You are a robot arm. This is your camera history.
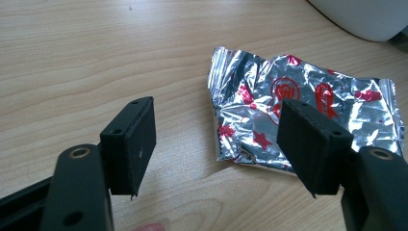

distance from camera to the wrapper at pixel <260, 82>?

Roughly 16.9 centimetres.

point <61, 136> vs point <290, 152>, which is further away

Point <61, 136>.

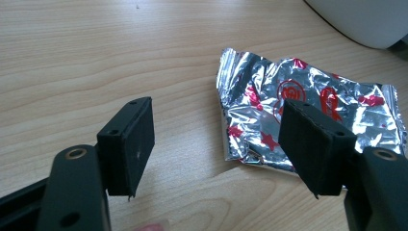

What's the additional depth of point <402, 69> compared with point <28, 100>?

Roughly 11.8 centimetres.

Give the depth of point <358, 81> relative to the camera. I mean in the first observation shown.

Roughly 17.7 centimetres.

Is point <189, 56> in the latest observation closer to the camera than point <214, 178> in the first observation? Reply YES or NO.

NO.

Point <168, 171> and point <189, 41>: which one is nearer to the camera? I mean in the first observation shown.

Point <168, 171>.

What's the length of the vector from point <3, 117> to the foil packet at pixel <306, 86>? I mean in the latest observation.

Roughly 22.0 centimetres.

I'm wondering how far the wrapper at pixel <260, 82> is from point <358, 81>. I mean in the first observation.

Roughly 8.7 centimetres.

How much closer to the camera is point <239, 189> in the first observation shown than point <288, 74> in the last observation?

4.0 centimetres.

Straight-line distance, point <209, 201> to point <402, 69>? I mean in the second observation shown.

Roughly 29.7 centimetres.

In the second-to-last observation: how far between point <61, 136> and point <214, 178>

Roughly 10.3 centimetres.

